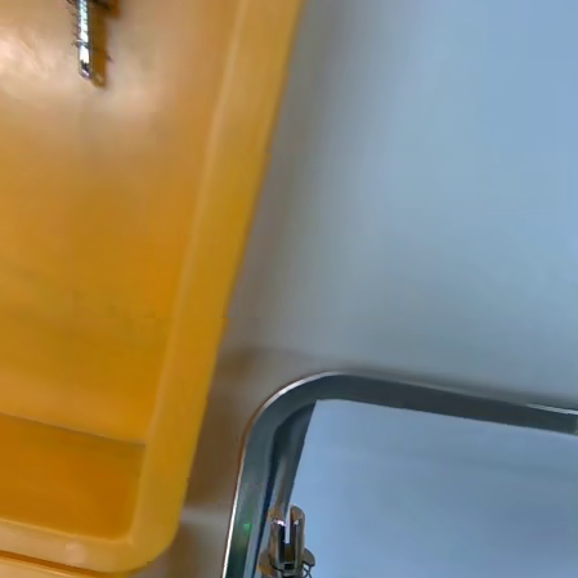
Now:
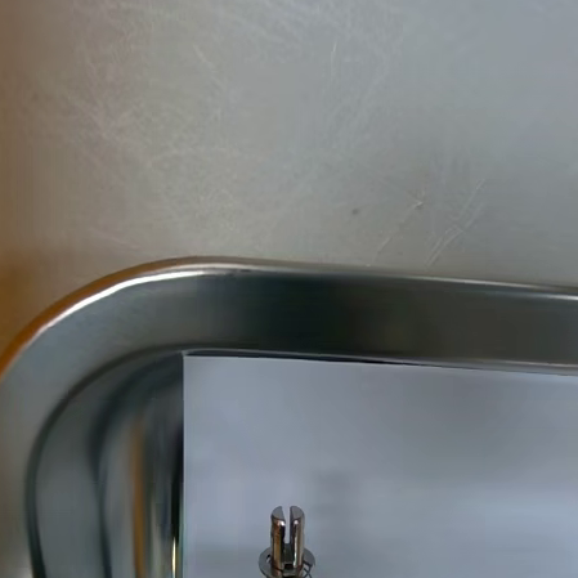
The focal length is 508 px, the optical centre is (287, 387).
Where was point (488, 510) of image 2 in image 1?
[432, 474]
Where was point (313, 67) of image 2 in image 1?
[379, 290]
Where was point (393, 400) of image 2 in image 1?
[395, 420]
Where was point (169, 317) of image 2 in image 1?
[327, 388]
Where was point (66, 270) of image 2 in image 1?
[268, 355]
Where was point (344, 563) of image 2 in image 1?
[364, 493]
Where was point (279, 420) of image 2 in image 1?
[345, 424]
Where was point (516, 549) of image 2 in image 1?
[444, 494]
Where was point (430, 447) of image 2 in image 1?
[409, 442]
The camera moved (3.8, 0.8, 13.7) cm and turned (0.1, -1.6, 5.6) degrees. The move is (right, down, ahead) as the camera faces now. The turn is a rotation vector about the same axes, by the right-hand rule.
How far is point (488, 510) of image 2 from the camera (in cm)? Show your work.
Match in image 1: (432, 474)
Lens distortion: small
Corrected for the turn = (432, 474) rotated by (-0.1, 1.6, -5.6) degrees = (455, 460)
Parallax in y = 460 - 510 = -50 px
Pixels from centre = 460 - 387 = 73 px
Depth = (focal length · move down - pixels from centre · move ahead) / parallax = (508 · 0.8 - 73 · 13.7) / (-50) = (406.4 - 1000.1) / (-50) = -593.7 / (-50) = 11.9 cm
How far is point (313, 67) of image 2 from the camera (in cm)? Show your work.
Match in image 1: (379, 290)
Lens distortion: small
Corrected for the turn = (379, 290) rotated by (-0.1, 1.6, -5.6) degrees = (384, 281)
Parallax in y = 281 - 67 = 214 px
Pixels from centre = 281 - 387 = -106 px
Depth = (focal length · move down - pixels from centre · move ahead) / parallax = (508 · 0.8 - (-106) · 13.7) / 214 = (406.4 - (-1452.2)) / 214 = 1858.6 / 214 = 8.7 cm
